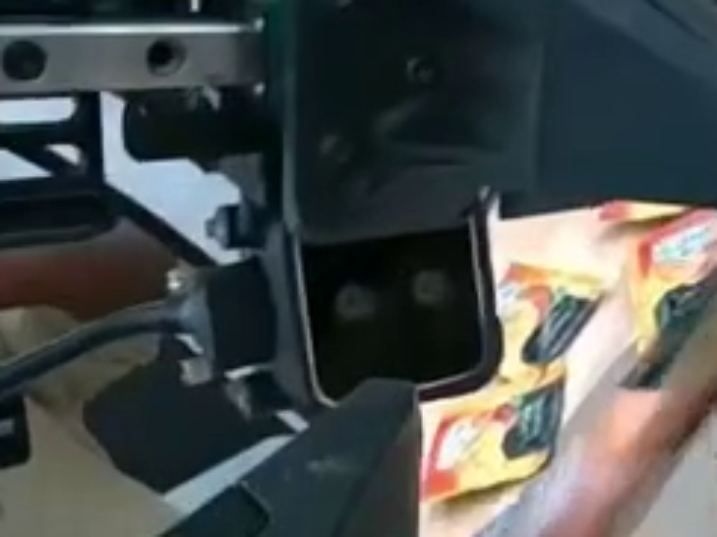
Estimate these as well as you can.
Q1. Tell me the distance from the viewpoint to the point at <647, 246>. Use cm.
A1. About 45.4cm

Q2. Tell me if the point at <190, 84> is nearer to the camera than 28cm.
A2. Yep

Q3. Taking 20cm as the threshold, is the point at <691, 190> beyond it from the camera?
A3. Nope

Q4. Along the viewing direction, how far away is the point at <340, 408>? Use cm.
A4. About 9.4cm

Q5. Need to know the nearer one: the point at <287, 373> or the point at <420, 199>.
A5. The point at <420, 199>

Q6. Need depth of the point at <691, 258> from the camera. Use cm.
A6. About 41.6cm

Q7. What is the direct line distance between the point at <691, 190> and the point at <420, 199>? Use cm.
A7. About 5.2cm

